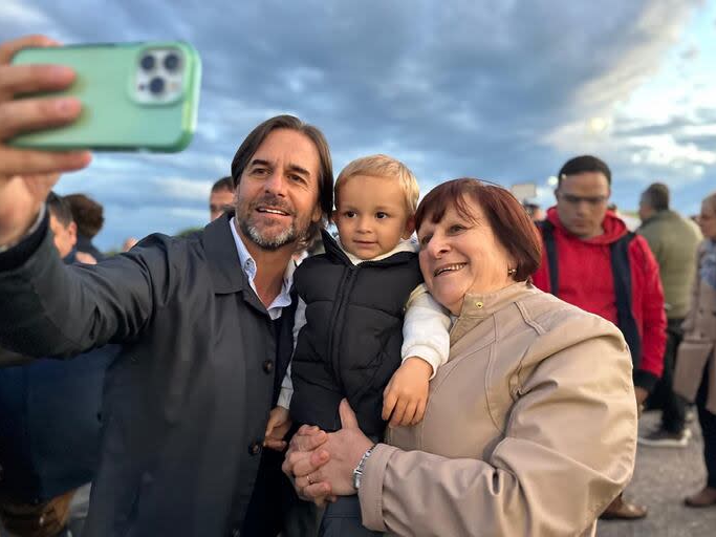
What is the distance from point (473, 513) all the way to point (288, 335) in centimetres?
101

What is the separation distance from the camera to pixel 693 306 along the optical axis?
5.00 m

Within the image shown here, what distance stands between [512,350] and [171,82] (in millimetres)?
1198

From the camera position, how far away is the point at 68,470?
2605mm

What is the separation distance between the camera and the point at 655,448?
5963 millimetres

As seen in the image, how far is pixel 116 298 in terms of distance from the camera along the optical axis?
156 cm

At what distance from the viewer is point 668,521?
4.40 meters

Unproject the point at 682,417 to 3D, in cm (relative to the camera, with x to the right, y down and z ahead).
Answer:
(358, 164, 609)

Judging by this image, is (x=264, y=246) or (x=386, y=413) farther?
(x=264, y=246)

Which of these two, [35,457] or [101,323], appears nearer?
[101,323]

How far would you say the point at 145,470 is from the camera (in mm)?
1780

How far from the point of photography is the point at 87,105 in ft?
2.83

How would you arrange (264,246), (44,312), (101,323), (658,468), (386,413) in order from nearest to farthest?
(44,312), (101,323), (386,413), (264,246), (658,468)

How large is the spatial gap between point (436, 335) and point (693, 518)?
4.01m

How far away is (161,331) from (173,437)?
346mm

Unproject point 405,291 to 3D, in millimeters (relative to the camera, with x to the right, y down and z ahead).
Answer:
(179, 85, 2083)

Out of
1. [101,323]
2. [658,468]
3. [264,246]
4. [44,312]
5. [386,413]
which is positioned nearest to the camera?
[44,312]

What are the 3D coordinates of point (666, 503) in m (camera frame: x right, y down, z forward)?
(2.62, 2.00, 4.71)

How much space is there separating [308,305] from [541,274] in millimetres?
2345

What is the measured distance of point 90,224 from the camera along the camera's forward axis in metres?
5.39

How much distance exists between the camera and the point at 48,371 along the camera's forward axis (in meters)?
2.50

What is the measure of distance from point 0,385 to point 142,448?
1189 mm

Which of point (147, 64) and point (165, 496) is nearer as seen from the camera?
point (147, 64)
